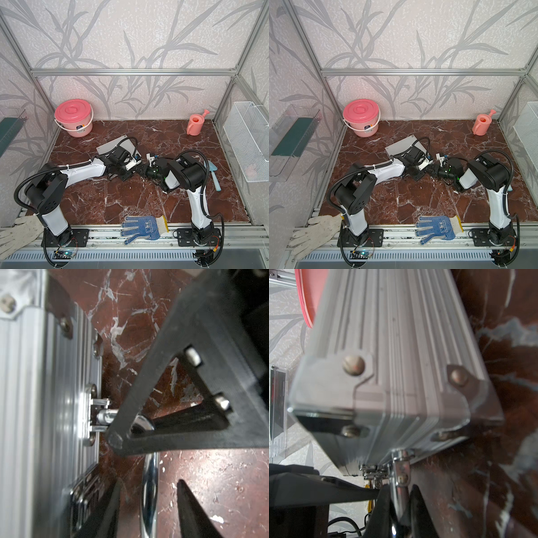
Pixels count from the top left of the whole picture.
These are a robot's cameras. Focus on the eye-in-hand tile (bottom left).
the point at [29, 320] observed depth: 5.8 cm
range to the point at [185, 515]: 7.3 cm
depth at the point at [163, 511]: 12.5 cm
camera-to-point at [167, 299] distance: 12.9 cm
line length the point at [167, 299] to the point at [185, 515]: 14.8 cm
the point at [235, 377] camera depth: 5.1 cm
